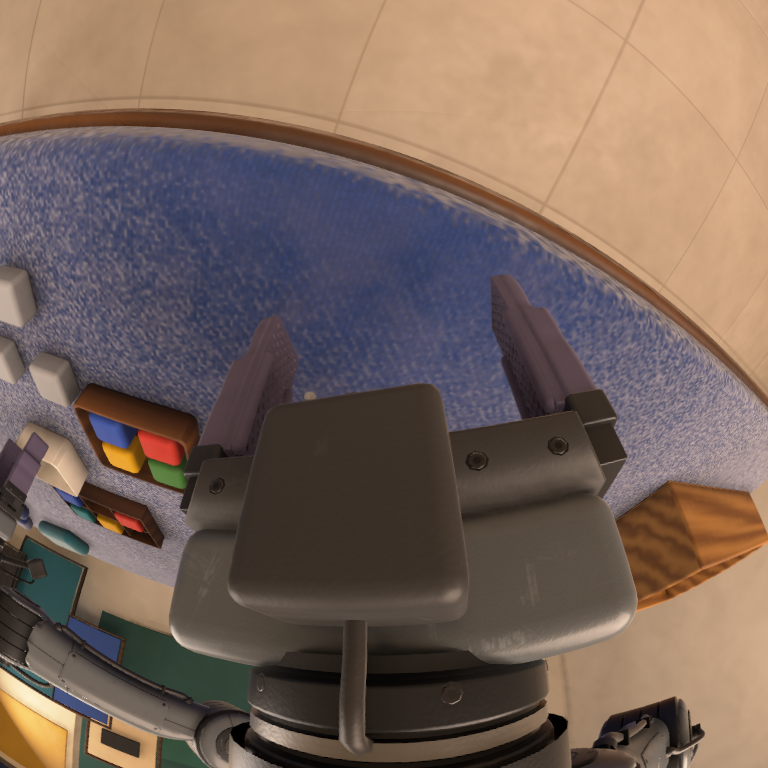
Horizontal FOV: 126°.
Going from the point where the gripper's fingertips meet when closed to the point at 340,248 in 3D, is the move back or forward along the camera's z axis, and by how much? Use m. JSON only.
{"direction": "forward", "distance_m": 0.042}

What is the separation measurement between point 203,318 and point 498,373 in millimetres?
229

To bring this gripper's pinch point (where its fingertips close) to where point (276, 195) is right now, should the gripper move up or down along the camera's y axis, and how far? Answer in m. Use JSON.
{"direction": "up", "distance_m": 0.079}

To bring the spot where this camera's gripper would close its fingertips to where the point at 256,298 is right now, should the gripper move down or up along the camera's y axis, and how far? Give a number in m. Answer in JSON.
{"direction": "up", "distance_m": 0.028}

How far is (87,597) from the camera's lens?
1594 millimetres

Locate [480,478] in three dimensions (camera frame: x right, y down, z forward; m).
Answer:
(0.019, 0.019, 0.065)

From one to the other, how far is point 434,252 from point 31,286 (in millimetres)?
349

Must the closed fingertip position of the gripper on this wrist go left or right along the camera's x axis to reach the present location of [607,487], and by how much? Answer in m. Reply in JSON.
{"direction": "right", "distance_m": 0.060}

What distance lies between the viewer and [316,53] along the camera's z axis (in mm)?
558

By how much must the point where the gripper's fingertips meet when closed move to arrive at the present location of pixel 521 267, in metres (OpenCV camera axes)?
(0.087, -0.045, 0.047)

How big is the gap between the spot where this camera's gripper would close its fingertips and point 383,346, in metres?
0.09

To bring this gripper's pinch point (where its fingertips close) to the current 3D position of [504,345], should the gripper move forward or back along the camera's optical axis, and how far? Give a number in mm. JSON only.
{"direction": "back", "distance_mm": 21}

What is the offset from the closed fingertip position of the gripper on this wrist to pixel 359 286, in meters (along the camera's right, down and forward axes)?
(-0.017, -0.033, 0.060)

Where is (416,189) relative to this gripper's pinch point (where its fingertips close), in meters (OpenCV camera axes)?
(0.018, -0.087, 0.030)

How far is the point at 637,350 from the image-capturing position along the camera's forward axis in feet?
0.80

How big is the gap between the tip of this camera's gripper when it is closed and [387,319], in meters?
0.08

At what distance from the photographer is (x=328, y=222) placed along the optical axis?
18.6cm

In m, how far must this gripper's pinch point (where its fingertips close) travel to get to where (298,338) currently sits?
0.11

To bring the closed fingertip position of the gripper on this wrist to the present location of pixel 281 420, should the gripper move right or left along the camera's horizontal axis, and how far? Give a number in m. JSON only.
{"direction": "left", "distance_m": 0.019}

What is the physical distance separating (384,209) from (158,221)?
14.7 cm
